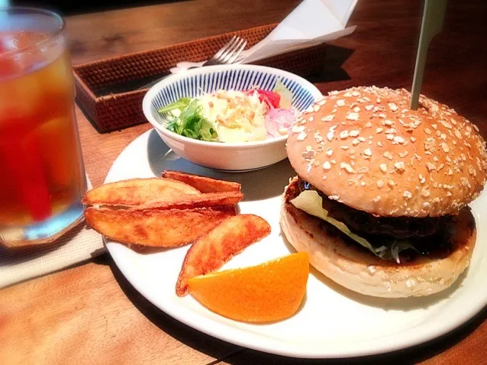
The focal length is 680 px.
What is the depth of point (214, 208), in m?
0.408
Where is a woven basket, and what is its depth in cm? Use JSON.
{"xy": [159, 65], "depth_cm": 56.1}
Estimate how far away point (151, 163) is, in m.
0.475
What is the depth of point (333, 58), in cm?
65.2
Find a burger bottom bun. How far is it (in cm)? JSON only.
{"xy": [371, 266], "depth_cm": 37.2}
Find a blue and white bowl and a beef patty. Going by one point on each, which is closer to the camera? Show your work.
Blue and white bowl: pixel (216, 83), depth ≈ 52.0 cm
Beef patty: pixel (379, 221), depth ≈ 37.9 cm
Compare the depths: 37.9 < 52.0
Answer: beef patty
